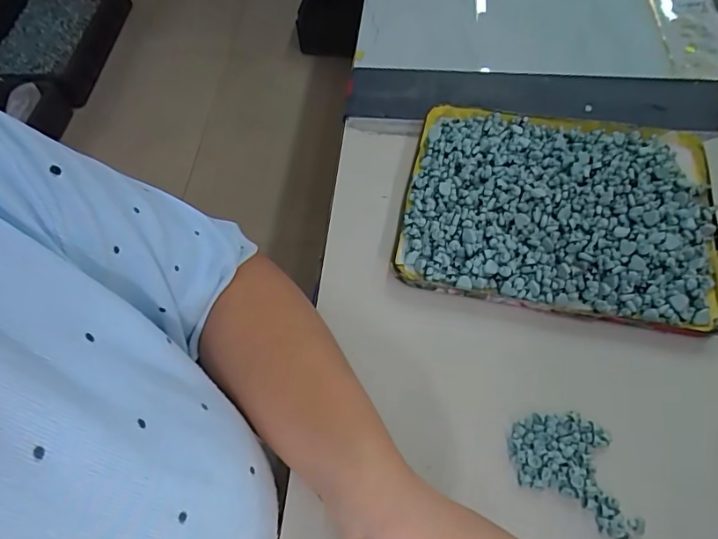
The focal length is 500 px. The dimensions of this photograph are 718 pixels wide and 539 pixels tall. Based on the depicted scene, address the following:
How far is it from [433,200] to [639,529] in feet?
0.888

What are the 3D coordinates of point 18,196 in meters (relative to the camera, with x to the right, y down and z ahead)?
(-0.143, -0.031, 0.216)

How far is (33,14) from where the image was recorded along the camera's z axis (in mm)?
2173

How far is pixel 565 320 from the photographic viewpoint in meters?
0.372

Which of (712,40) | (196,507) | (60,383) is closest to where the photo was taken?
(60,383)

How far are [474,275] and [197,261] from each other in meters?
0.201

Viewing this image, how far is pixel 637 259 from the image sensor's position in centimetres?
37.8

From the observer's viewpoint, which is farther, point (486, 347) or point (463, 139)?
point (463, 139)

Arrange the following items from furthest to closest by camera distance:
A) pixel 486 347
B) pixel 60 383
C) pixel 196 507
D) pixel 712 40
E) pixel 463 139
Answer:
pixel 712 40 → pixel 463 139 → pixel 486 347 → pixel 196 507 → pixel 60 383

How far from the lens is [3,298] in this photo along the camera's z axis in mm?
195

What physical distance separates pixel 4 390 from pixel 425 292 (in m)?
0.273

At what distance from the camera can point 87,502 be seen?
7.79 inches

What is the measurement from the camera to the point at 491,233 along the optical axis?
0.401 metres

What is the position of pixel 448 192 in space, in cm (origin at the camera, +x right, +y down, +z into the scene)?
(7.6, -6.6, 42.7)

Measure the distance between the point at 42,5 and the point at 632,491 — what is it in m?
2.746

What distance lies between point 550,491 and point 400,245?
0.202m

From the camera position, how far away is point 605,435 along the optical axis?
1.073 ft

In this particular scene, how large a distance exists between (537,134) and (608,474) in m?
0.293

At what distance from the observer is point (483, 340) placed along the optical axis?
36.6 cm

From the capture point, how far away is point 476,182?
1.413ft

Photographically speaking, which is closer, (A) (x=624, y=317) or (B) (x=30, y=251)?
(B) (x=30, y=251)

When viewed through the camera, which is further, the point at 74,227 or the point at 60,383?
the point at 74,227

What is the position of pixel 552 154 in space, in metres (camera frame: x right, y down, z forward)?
(0.171, -0.101, 0.442)
